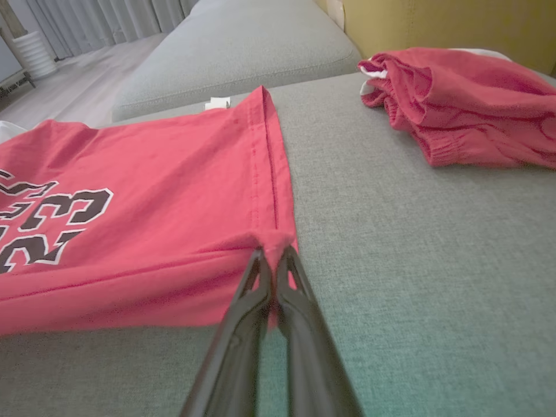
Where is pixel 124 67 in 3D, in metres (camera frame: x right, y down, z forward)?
(-1.268, -1.165, 2.383)

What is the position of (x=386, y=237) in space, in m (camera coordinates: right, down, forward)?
(0.066, 0.018, 0.175)

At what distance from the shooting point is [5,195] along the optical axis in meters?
0.253

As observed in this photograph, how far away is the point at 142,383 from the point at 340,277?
4.68 inches

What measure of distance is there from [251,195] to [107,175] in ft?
0.486

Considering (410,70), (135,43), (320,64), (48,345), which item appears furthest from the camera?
(135,43)

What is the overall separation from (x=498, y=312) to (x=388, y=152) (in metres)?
0.138

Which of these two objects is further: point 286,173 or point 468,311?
point 286,173

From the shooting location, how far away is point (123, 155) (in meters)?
0.282

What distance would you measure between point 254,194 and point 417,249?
11.2 centimetres

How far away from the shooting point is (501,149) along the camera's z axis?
0.188m

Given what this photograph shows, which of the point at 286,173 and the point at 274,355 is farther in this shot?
the point at 286,173

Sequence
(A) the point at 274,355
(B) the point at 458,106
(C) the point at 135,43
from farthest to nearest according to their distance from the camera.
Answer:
(C) the point at 135,43 > (B) the point at 458,106 > (A) the point at 274,355

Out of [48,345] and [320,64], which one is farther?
[320,64]

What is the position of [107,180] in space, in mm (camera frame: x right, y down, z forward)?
(-153, -25, 251)

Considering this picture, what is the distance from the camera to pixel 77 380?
0.460 feet

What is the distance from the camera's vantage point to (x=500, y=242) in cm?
16.2

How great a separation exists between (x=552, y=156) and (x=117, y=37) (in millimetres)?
4225

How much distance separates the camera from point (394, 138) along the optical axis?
0.806ft

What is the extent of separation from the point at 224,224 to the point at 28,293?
0.110 meters

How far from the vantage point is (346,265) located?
164 mm

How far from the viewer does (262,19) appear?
0.808 meters

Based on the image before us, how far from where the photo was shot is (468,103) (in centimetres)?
18.3
